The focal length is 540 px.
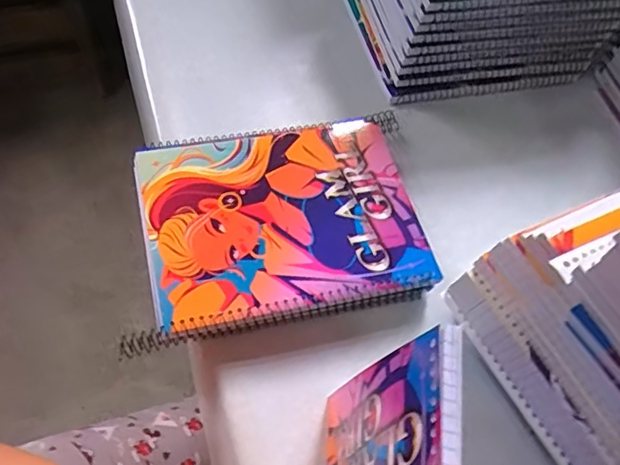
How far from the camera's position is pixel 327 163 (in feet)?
1.384

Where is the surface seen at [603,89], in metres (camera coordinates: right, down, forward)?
(0.276, -0.135, 0.533)

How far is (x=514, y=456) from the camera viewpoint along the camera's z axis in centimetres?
36.4

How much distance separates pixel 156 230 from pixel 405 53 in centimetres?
26.0

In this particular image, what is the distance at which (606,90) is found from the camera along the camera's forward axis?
1.749 ft

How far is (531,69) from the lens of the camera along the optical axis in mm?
523

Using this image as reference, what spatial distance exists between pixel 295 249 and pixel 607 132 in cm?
31.8

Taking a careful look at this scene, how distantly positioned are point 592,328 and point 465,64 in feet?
0.954

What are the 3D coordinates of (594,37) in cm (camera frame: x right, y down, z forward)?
(25.6, -17.5, 50.8)

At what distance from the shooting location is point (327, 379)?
1.185 feet

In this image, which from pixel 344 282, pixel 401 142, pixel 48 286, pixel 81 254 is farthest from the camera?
pixel 81 254

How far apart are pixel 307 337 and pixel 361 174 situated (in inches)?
5.25

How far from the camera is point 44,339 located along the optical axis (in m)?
1.124

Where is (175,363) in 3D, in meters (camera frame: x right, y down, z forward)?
(-0.285, 0.277, 1.124)

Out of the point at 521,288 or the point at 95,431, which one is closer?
the point at 521,288

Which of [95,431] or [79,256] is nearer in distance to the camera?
[95,431]

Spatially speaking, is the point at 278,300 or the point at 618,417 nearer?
the point at 618,417

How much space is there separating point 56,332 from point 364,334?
951mm

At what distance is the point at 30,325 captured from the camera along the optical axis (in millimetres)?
1125

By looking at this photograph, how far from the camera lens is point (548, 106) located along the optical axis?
521mm

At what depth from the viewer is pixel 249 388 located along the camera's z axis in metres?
0.354

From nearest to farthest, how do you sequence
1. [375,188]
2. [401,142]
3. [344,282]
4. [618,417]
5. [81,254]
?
[618,417], [344,282], [375,188], [401,142], [81,254]

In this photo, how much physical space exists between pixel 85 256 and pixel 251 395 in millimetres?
1018
